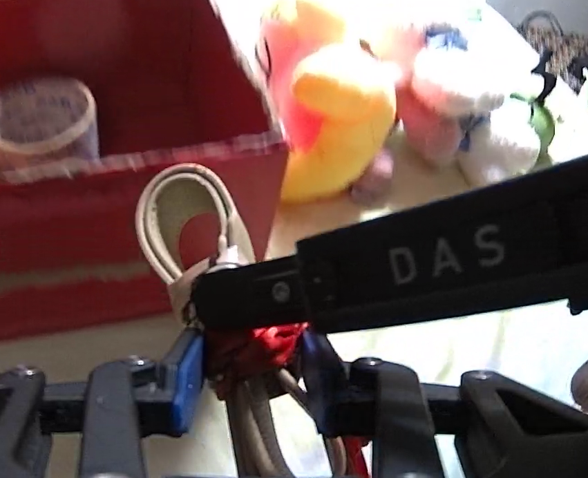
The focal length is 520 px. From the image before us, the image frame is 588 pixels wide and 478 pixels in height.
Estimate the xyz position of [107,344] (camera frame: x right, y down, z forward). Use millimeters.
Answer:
(-110, 64, 288)

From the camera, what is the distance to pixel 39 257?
233 mm

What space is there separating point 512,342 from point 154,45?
345mm

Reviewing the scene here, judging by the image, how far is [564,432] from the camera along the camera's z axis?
0.245 feet

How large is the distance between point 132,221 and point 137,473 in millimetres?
188

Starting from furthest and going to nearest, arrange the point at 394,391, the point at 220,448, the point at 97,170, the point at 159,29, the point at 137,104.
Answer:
1. the point at 137,104
2. the point at 159,29
3. the point at 220,448
4. the point at 97,170
5. the point at 394,391

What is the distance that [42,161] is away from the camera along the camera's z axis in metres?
0.300

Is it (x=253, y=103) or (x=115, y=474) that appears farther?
(x=253, y=103)

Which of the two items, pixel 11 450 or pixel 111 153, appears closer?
pixel 11 450

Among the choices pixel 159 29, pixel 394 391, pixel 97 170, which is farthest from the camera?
pixel 159 29

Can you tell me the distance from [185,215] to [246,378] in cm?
6.1

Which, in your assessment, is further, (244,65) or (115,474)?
(244,65)

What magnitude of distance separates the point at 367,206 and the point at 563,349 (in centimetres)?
19.0

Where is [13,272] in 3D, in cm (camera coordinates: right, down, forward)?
(-14.2, 1.9, 23.4)

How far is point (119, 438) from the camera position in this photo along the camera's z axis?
0.071 m

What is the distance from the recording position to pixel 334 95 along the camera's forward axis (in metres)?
0.302

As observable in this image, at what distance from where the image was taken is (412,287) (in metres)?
0.073

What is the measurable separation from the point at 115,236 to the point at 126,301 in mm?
62

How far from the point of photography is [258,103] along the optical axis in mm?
245

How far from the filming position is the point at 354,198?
400 mm

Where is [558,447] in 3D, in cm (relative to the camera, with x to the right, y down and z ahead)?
(4.1, 3.3, 6.8)

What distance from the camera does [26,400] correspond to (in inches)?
3.05

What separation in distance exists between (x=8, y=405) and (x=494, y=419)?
82mm
